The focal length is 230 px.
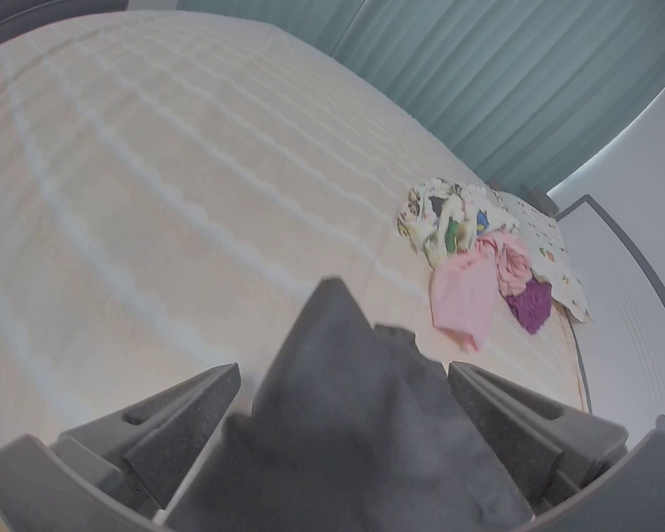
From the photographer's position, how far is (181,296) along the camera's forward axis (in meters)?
0.136

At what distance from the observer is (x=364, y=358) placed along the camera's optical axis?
0.150m

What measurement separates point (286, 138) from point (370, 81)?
133.6 cm

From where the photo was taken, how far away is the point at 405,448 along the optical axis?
0.126 m

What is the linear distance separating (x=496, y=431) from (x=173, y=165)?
0.280 meters

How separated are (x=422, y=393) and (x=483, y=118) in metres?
1.588

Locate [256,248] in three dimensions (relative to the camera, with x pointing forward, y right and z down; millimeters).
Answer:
(184, -63, -14)

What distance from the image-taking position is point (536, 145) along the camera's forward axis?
1016mm

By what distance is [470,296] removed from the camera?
0.808 feet

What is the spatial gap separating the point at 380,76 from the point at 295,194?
4.682 feet

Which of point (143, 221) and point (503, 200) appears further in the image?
point (503, 200)

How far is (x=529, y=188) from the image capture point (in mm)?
1218

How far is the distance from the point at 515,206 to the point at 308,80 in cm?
104.8

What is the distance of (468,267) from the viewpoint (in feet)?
0.895

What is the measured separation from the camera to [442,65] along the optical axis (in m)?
0.944

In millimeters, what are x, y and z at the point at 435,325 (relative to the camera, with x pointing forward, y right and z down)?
(243, 117, 69)

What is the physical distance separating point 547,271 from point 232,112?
96.7cm

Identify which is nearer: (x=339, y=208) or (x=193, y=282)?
(x=193, y=282)

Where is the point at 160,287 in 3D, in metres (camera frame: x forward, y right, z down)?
(0.131, -0.114, 0.015)

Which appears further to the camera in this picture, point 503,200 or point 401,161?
point 503,200

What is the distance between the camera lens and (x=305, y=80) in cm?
47.4

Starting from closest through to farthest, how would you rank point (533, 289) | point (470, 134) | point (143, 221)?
point (143, 221) < point (533, 289) < point (470, 134)

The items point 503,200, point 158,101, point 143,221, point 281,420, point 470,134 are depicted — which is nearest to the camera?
point 281,420
